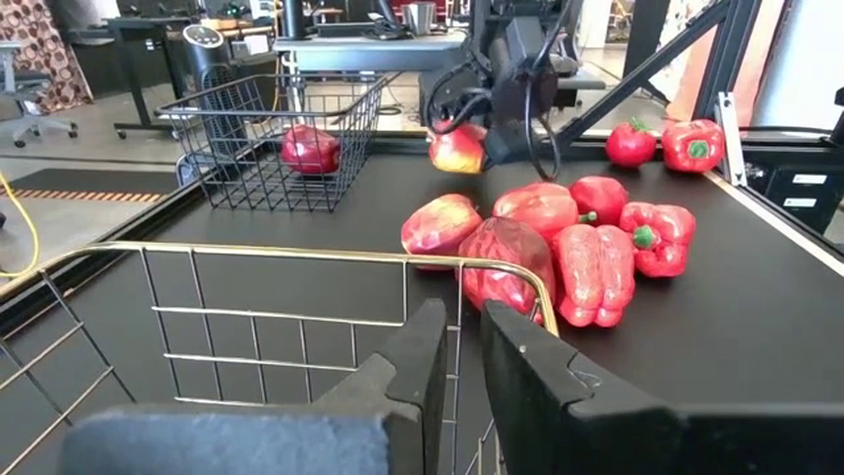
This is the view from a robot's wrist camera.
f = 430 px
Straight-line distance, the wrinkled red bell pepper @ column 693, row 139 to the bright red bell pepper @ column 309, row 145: 22 inches.
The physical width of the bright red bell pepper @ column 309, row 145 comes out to 3 inches.
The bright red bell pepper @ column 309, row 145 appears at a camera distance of 21 inches.
